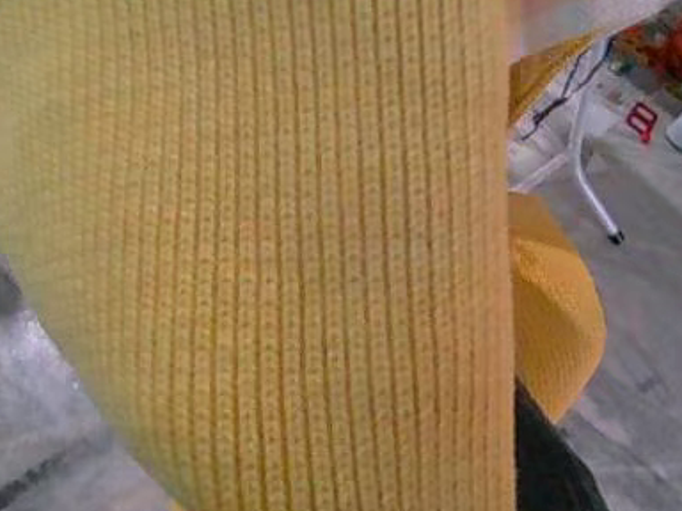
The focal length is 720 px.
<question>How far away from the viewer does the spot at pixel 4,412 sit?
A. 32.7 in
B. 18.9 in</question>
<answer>A.</answer>
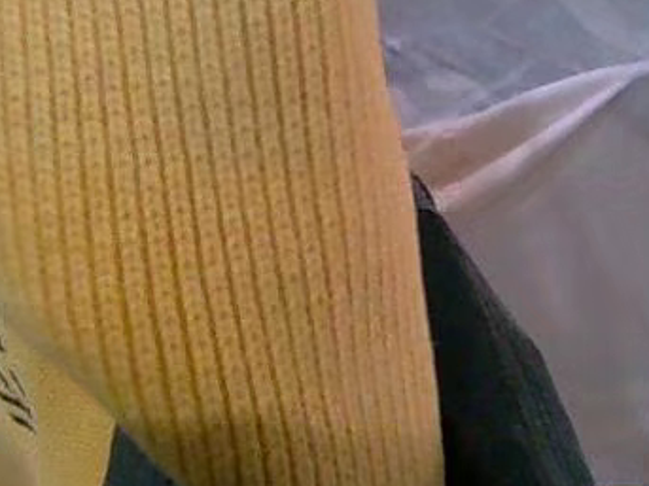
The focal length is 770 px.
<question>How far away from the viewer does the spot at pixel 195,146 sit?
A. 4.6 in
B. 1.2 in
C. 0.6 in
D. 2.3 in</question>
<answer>D.</answer>
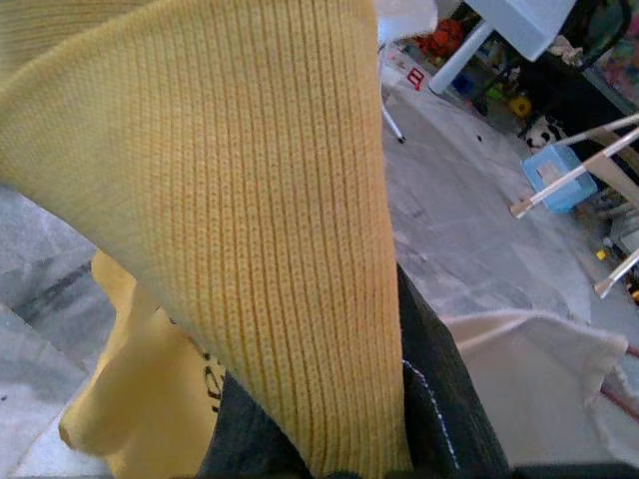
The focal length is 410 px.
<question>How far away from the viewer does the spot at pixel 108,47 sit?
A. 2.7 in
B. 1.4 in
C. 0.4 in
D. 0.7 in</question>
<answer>A.</answer>
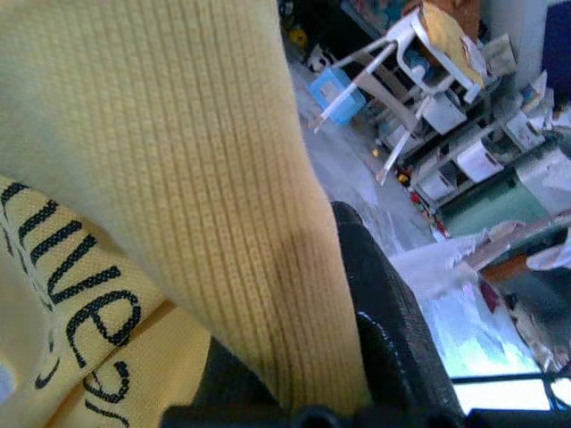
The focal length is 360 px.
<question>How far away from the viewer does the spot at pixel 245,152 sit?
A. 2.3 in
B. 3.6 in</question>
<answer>A.</answer>
